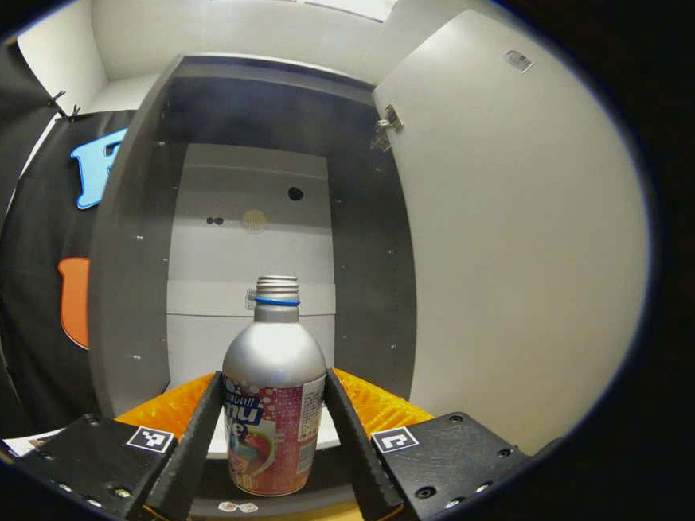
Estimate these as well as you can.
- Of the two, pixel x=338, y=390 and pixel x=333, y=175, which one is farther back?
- pixel x=333, y=175
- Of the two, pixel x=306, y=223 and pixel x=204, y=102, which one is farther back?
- pixel x=306, y=223
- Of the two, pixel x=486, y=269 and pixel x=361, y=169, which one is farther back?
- pixel x=361, y=169
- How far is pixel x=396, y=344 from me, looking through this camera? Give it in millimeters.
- 343 mm
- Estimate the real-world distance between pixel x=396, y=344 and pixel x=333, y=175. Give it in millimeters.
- 437 mm
